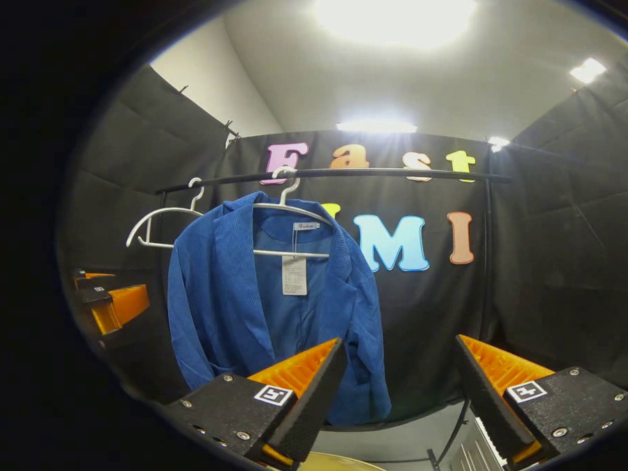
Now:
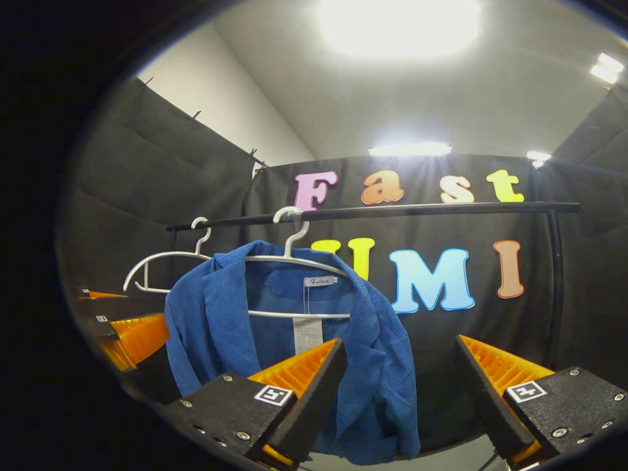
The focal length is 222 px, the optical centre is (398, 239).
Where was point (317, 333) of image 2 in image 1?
[302, 272]
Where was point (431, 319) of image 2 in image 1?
[390, 278]
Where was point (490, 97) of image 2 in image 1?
[462, 83]
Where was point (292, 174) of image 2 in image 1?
[264, 144]
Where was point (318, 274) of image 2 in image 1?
[305, 220]
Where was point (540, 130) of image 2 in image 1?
[505, 118]
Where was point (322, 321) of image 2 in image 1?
[306, 260]
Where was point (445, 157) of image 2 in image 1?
[410, 135]
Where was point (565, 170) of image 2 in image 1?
[520, 156]
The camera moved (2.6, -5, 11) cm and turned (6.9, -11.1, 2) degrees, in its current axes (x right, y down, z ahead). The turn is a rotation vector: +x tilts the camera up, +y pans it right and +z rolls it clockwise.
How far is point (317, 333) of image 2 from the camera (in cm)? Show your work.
Match in image 1: (302, 272)
Lens distortion: too large to triangulate
Estimated depth ~ 32.0 cm
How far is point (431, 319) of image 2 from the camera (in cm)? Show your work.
Match in image 1: (390, 278)
Lens distortion: too large to triangulate
Estimated depth ~ 83.3 cm
